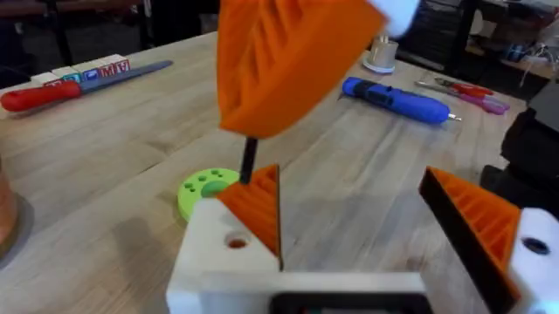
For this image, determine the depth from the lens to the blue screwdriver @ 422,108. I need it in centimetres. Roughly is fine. 59 centimetres
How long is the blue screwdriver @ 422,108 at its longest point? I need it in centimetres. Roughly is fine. 24 centimetres
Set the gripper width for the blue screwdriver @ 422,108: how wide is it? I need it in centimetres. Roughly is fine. 4 centimetres
